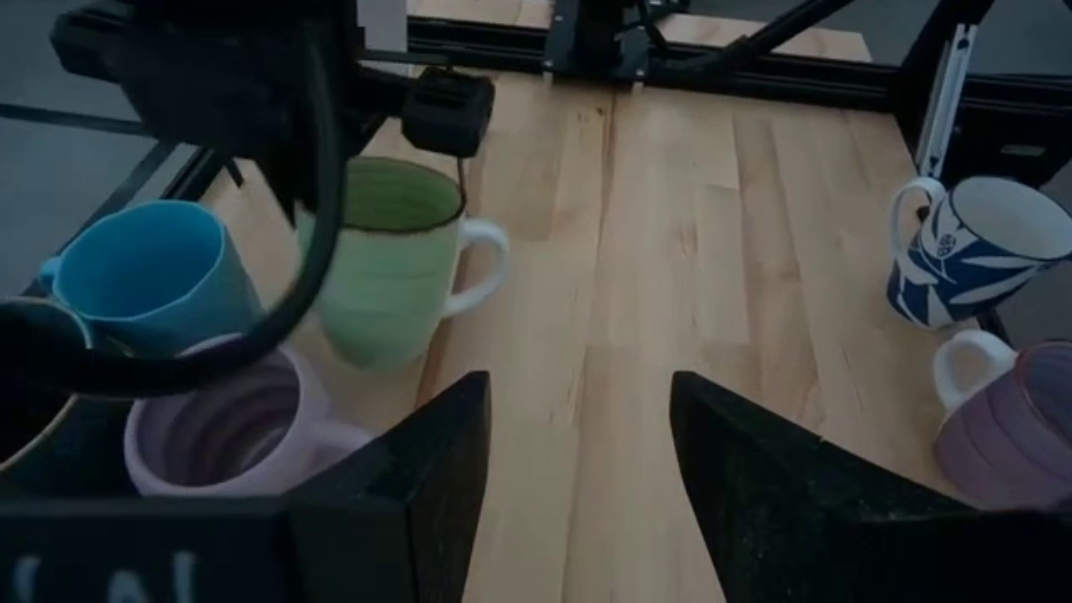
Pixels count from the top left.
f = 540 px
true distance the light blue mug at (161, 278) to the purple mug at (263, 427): 0.13 meters
